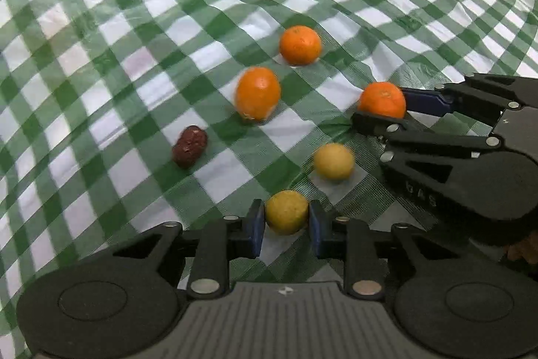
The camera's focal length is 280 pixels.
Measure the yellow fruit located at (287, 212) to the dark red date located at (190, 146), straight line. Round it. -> 4 inches.
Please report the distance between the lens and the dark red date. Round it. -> 7 inches.
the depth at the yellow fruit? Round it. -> 5 inches.
